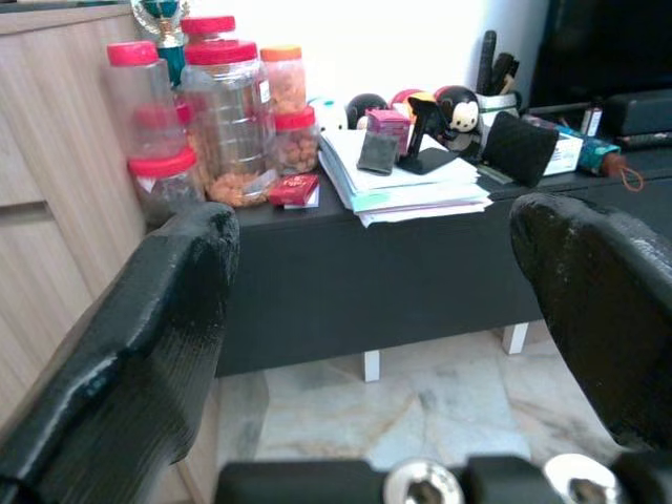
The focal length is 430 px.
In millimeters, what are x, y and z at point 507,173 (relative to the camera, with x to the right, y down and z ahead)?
(325, -138, 798)

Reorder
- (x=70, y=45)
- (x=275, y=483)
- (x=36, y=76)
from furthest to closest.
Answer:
(x=70, y=45) → (x=36, y=76) → (x=275, y=483)

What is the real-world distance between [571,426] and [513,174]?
1.956ft

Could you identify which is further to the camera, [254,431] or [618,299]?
[254,431]

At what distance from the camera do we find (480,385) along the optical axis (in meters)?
1.059

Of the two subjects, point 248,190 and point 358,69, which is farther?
point 358,69

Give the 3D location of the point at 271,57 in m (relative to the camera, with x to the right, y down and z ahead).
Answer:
(-0.112, -0.339, 0.764)

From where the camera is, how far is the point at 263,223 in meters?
0.704

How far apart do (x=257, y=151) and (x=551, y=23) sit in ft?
2.142

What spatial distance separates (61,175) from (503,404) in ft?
3.259

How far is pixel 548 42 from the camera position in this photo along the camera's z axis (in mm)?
886

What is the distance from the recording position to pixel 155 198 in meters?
0.669

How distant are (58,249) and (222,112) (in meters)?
0.334

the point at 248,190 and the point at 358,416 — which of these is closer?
the point at 248,190

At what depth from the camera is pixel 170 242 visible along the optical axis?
7.1 cm

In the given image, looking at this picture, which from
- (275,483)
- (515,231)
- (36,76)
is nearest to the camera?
(275,483)

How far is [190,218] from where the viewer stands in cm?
8.0

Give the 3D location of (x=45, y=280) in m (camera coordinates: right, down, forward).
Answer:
(-0.330, 0.038, 0.491)

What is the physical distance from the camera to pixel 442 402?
1.023 meters

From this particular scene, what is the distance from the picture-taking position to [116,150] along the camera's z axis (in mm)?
621

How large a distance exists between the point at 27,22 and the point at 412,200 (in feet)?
1.685

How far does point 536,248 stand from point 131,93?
66.5cm

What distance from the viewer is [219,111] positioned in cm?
69.2
